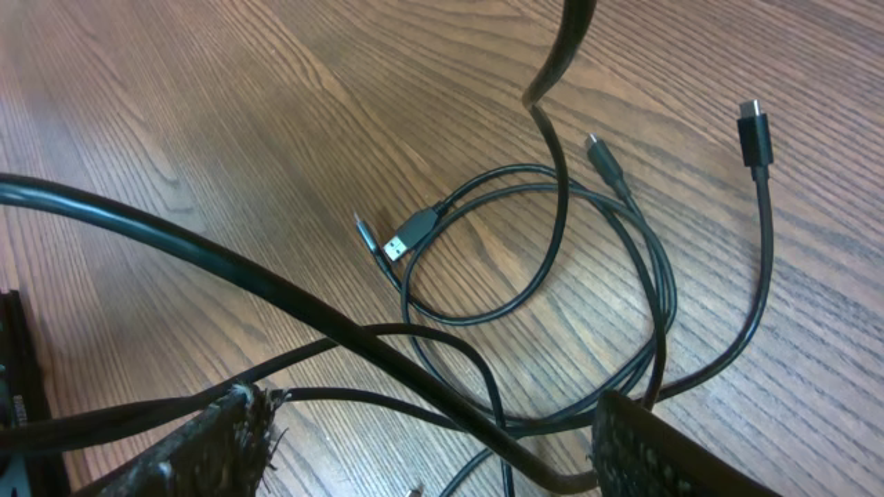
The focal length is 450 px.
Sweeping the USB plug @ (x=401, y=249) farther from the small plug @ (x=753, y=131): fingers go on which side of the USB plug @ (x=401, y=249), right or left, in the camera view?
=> right
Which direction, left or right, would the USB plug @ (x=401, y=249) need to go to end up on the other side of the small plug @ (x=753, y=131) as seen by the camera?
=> right
